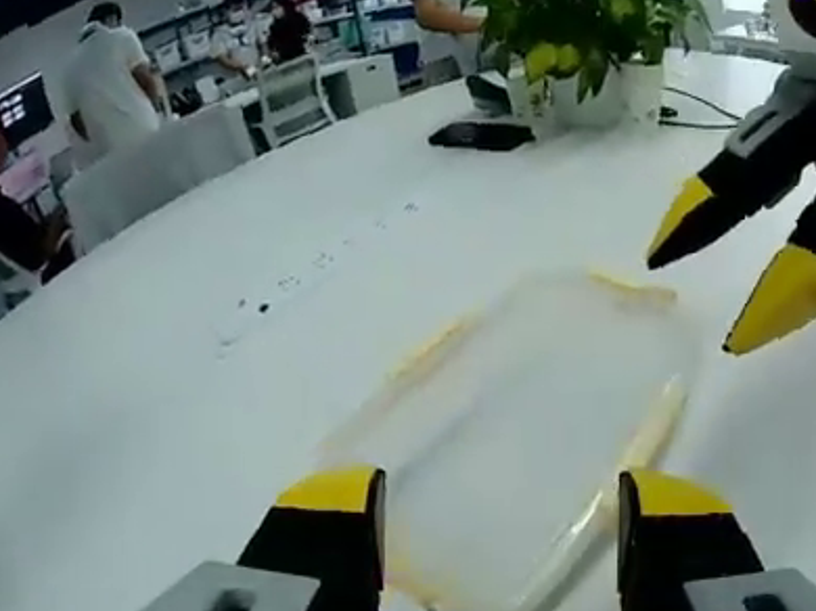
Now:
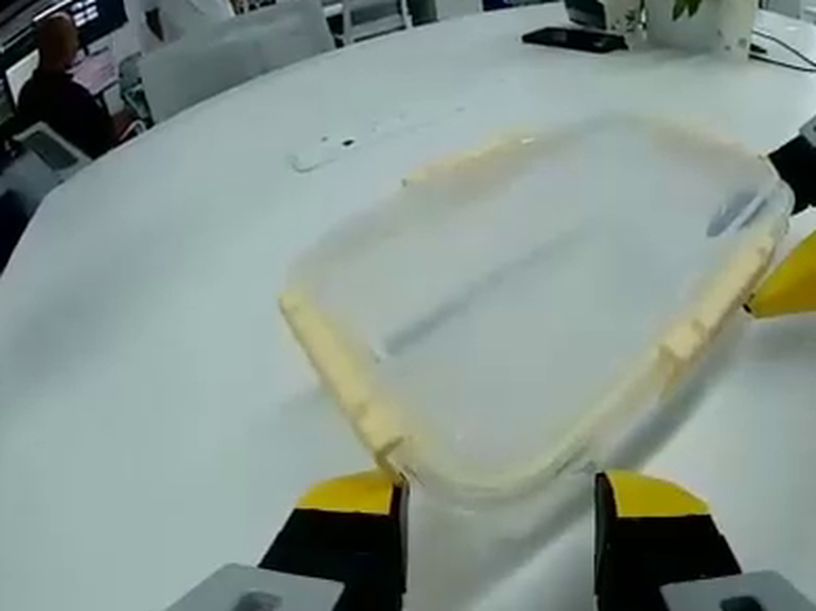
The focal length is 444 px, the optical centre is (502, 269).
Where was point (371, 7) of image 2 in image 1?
[288, 90]
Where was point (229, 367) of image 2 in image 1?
hidden
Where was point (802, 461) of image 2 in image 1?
out of view
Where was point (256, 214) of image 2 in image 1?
[196, 390]
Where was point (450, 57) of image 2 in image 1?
[361, 171]
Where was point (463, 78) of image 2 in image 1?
[374, 202]
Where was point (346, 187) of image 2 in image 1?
[274, 359]
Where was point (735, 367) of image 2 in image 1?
hidden
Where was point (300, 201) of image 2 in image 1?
[234, 377]
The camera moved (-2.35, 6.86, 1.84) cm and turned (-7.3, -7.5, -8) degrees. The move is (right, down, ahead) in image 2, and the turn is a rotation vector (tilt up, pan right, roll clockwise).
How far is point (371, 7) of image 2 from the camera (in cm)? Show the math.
Match in image 1: (288, 90)
Lens distortion: too large to triangulate
Estimated depth ≈ 257.9 cm
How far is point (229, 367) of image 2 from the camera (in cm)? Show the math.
Match in image 1: hidden, so can't triangulate
Estimated depth ≈ 19.0 cm
